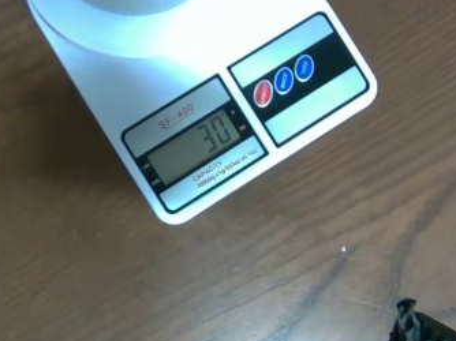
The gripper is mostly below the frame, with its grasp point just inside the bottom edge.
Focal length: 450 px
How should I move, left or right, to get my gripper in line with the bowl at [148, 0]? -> left
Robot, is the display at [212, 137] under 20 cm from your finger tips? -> yep
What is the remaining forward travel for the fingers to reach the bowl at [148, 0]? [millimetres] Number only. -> 162
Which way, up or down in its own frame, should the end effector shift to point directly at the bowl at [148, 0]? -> up
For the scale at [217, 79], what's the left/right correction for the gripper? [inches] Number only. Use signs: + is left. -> -0.8
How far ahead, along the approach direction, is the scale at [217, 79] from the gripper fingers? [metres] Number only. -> 0.185
